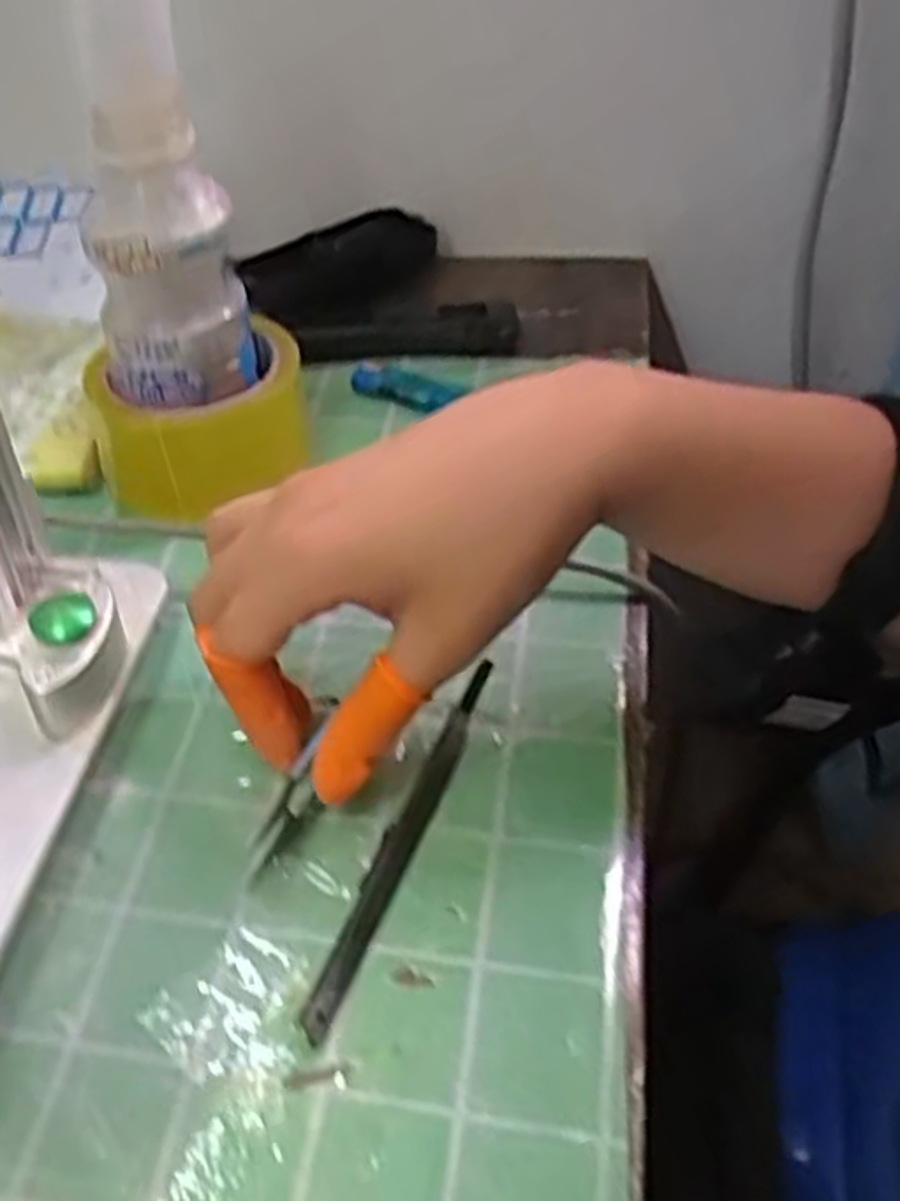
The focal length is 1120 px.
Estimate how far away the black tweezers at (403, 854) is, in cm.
36.7
